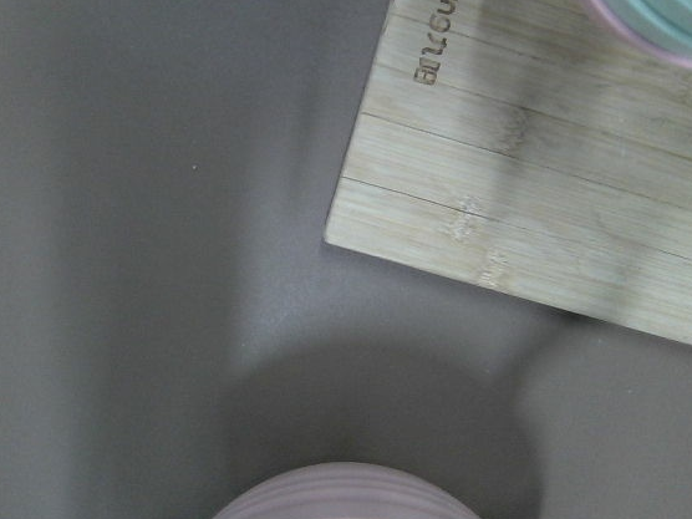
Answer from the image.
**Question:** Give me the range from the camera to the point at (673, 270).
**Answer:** 28.8 cm

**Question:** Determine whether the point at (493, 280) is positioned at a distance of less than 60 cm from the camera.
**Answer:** yes

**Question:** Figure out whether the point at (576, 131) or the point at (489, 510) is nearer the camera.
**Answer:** the point at (576, 131)

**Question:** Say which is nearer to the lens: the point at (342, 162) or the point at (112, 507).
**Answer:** the point at (342, 162)

